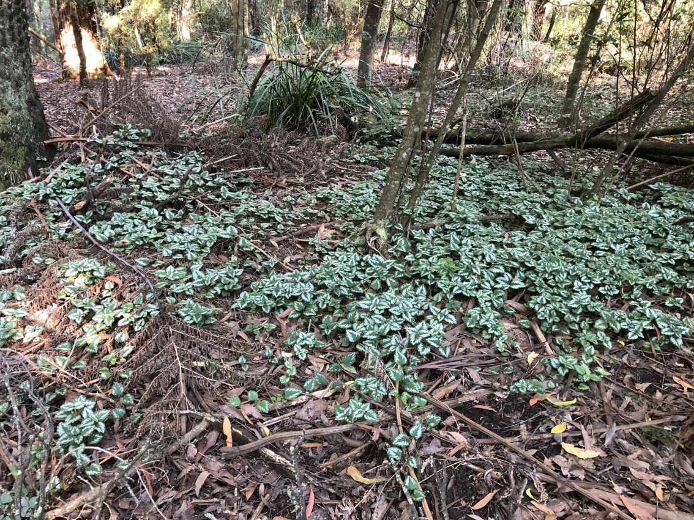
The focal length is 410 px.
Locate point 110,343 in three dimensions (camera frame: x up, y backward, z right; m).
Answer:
(-0.44, -2.13, -1.24)

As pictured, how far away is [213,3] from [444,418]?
18.1m

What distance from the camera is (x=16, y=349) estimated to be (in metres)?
2.10

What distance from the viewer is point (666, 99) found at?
4.35 m

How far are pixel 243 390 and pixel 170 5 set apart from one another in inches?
557

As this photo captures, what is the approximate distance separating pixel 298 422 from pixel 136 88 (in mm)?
3869

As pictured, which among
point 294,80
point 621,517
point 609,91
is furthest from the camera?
point 609,91

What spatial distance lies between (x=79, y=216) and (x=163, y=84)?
6496mm

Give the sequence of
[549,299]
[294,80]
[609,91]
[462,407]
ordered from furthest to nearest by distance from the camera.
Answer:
[609,91], [294,80], [549,299], [462,407]

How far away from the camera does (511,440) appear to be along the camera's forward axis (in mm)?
1911

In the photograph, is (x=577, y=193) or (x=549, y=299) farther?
(x=577, y=193)

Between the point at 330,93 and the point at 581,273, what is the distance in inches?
148

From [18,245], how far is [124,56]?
9402 mm

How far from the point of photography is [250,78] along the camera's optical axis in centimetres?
624

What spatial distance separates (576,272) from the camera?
2.65 m

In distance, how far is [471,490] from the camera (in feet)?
5.68

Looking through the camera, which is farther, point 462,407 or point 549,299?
point 549,299

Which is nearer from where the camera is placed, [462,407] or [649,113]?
[462,407]

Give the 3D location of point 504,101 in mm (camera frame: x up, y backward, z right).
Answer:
(1913, -5010, 1895)

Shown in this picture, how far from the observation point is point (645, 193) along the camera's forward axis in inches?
154

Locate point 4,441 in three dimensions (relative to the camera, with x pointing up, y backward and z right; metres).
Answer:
(-0.81, -1.79, -1.52)

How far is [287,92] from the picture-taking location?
4.89 metres

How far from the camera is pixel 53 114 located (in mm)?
5417
